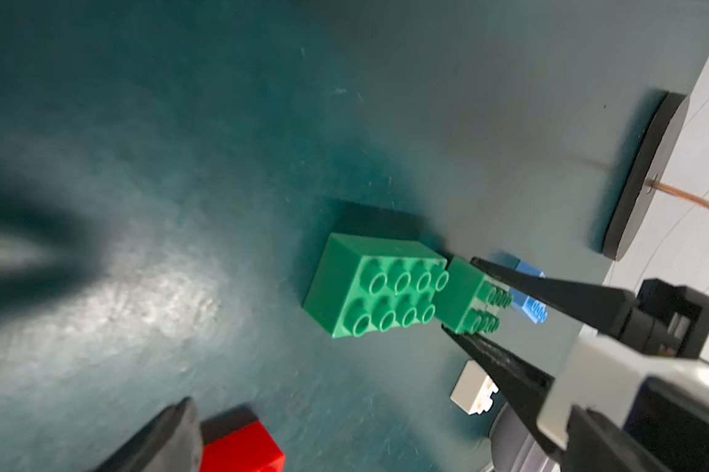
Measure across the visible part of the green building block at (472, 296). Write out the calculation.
True size ≈ 2.9 cm
Edge pixels: (454, 330), (485, 275)
Size in the image = √((485 - 454)² + (330 - 275)²) = 63 px
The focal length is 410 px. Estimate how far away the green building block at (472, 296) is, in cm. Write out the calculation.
Depth = focal length · true size / size in the image = 410 · 2.9 / 63 = 18.9 cm
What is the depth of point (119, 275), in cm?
10.5
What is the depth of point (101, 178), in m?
0.094
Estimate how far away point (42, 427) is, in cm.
10.5
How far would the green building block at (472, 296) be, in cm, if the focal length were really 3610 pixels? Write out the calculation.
Depth = focal length · true size / size in the image = 3610 · 2.9 / 63 = 166.2 cm
